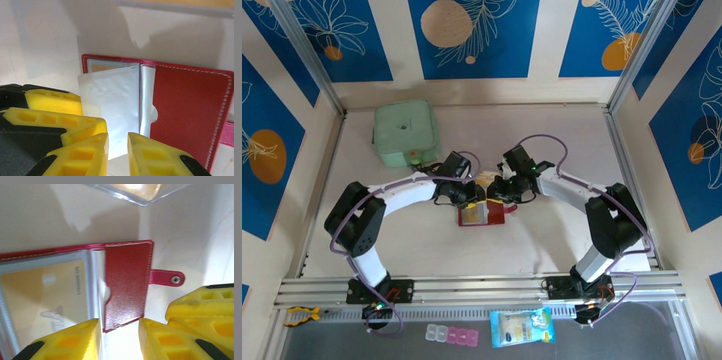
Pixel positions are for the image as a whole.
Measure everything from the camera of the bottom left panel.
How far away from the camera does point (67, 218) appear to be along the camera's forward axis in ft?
0.347

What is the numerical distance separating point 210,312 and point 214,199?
0.212 m

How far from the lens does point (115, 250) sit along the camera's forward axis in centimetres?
13.4

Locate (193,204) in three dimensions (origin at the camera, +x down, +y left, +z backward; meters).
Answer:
(-0.091, -0.104, -0.194)

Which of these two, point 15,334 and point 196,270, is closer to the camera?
point 15,334

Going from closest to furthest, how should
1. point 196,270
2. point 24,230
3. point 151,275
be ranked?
point 24,230
point 151,275
point 196,270

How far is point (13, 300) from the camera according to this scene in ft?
0.304

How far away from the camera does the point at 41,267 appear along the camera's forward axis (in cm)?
9.8

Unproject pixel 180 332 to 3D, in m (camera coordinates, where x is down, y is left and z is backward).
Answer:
(0.030, -0.031, -0.070)

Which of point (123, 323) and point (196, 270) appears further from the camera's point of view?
point (196, 270)

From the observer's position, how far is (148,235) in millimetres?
162

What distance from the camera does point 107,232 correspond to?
130 millimetres

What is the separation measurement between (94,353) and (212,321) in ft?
0.217

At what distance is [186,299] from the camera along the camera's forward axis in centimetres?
10.3

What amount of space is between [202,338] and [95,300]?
0.306 feet

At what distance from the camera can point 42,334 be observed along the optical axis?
0.111 metres

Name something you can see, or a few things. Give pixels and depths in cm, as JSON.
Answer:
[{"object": "tan credit card", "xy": [47, 298], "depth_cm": 10.5}]

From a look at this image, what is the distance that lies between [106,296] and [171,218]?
0.405 feet
